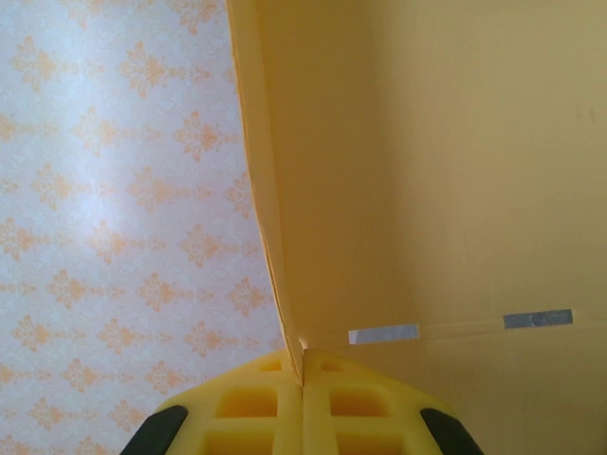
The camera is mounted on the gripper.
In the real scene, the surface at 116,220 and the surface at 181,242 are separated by 8.9 cm, point to point.
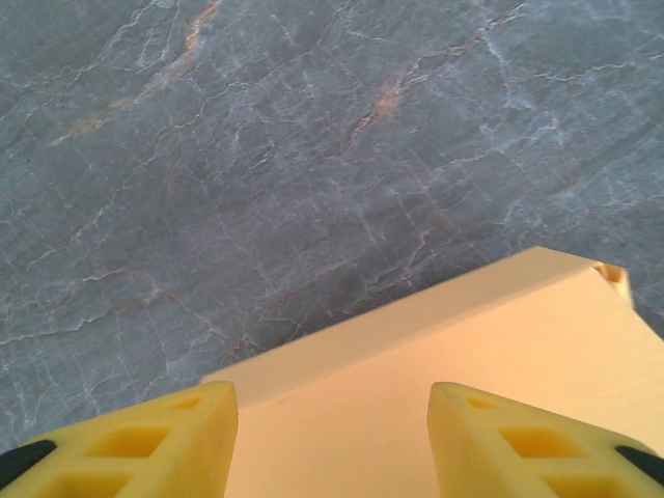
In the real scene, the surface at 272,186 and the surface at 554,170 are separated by 14.3 cm, point to point.
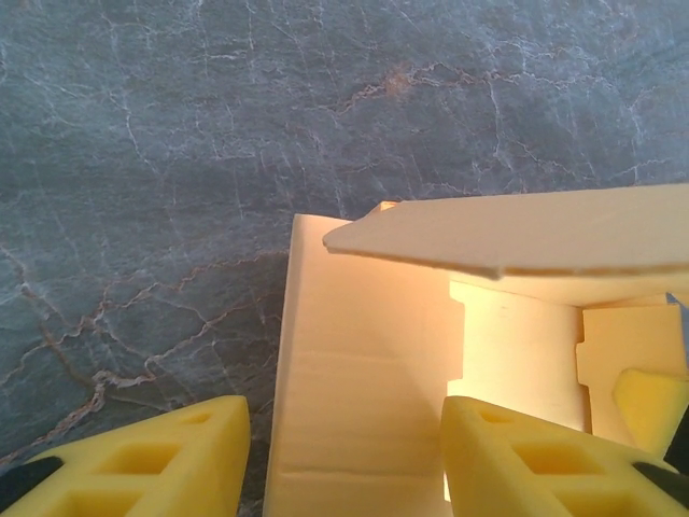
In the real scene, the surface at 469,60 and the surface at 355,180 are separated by 9.9 cm, point to point.
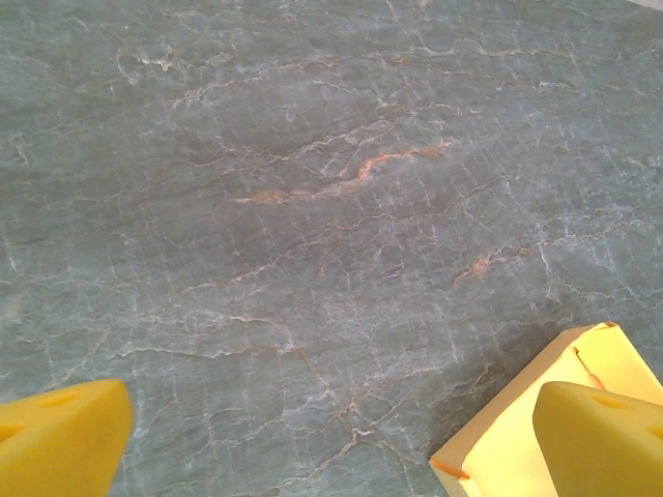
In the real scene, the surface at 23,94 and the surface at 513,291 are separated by 36.5 cm, point to point.
